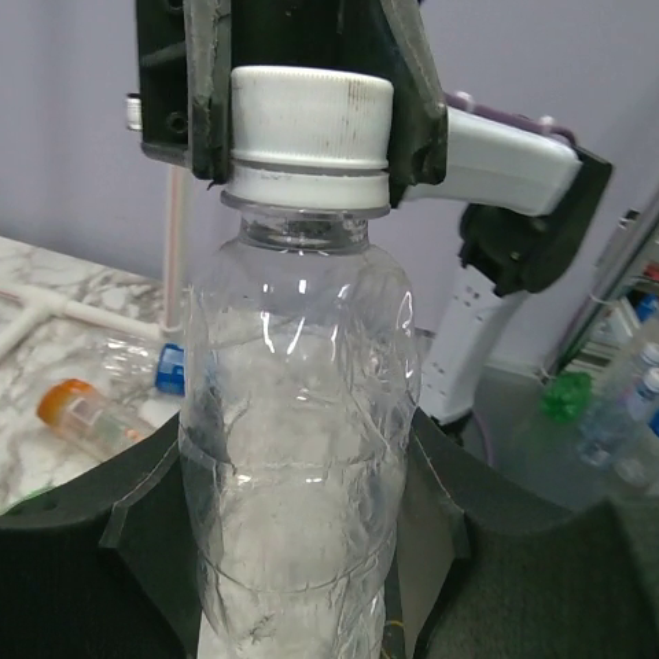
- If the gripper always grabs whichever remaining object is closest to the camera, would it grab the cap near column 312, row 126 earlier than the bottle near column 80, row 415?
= yes
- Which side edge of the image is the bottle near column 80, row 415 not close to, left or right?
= right
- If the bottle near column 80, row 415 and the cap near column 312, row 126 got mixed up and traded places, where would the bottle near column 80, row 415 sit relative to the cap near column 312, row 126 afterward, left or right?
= right
